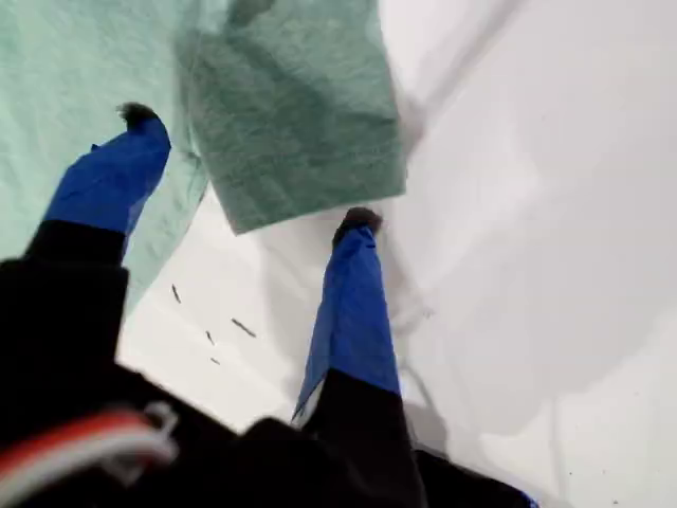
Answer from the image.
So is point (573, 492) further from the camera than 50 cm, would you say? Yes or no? No
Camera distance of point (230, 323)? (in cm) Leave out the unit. 30
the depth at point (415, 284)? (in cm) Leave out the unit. 22
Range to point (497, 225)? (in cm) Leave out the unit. 19
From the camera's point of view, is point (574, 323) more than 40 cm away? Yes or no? No
